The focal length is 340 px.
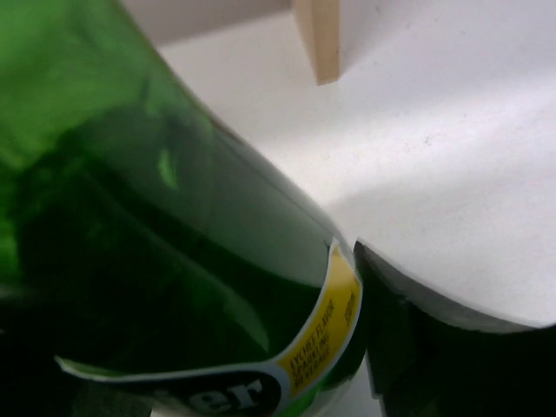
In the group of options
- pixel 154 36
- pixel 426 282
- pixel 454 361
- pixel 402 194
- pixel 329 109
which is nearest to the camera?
pixel 454 361

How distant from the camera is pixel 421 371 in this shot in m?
0.071

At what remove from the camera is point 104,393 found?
0.077 metres

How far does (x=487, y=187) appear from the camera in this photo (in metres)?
0.180

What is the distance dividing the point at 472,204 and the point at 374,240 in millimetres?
54

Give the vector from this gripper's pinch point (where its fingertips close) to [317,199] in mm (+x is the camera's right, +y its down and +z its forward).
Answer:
(23, -23, 43)

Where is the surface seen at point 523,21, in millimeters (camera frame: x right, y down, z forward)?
(156, -121, 221)

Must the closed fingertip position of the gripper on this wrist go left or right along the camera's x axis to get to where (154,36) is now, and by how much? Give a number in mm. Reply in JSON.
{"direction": "left", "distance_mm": 100}

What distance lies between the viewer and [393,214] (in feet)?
0.596

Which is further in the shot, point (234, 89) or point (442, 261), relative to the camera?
point (234, 89)

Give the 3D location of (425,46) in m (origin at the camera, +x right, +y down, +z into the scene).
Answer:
(0.093, -0.107, 0.225)

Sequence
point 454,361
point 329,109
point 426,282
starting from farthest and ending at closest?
point 329,109 > point 426,282 > point 454,361

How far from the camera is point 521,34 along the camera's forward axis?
0.217 meters

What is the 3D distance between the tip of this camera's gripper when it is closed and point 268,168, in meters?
0.063

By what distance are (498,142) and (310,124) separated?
10.7cm

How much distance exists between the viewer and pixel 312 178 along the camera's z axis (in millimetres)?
198

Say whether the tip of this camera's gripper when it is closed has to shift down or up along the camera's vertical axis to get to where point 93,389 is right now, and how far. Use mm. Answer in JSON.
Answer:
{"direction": "down", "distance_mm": 21}

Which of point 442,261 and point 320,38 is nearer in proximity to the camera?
point 442,261

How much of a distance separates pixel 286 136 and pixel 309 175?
0.103 feet

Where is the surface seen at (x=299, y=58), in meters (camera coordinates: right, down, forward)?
(0.010, -0.104, 0.238)

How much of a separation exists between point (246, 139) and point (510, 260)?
15.9 centimetres

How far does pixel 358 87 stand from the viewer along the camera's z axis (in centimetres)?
22.0

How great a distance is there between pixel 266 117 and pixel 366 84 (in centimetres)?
6.8

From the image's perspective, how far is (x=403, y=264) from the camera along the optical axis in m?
0.170

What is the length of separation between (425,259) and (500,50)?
0.149m

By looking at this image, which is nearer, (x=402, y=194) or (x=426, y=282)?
(x=426, y=282)

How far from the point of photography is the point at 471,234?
17.1cm
